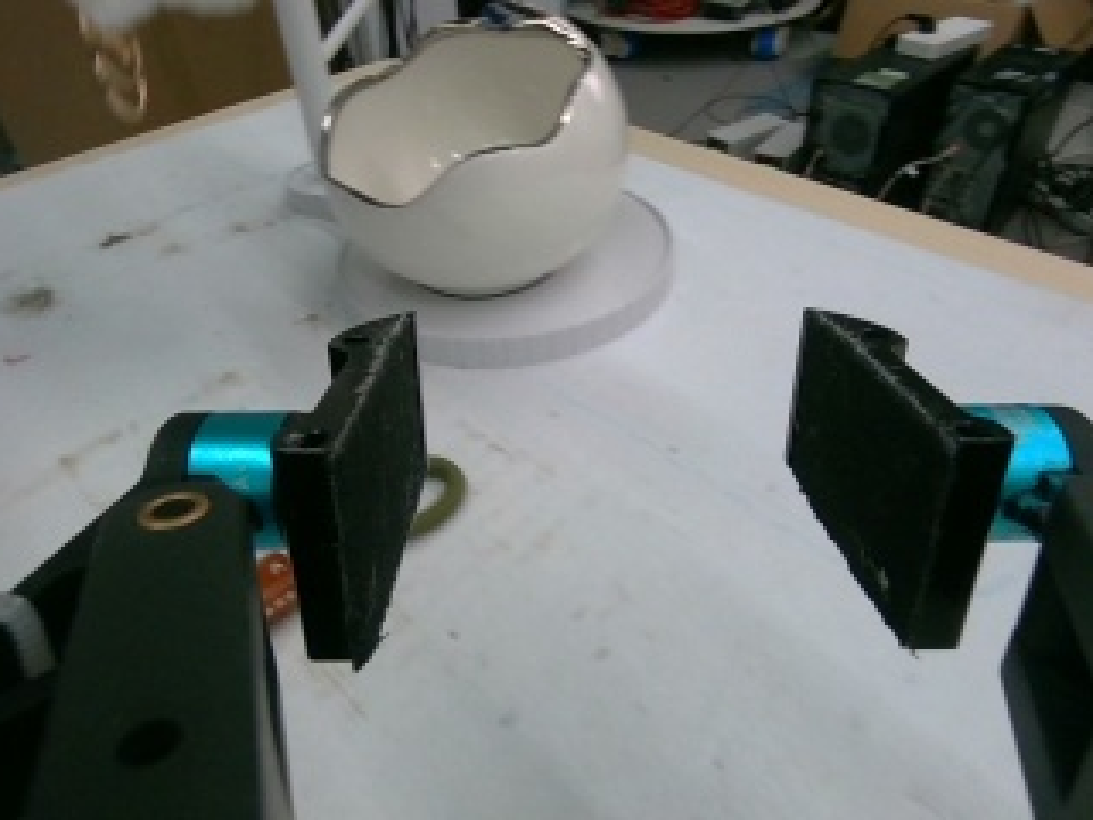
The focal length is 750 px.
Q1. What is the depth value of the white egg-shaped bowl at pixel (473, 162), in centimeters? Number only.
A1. 26.7

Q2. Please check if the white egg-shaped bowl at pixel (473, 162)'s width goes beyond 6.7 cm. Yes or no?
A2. Yes

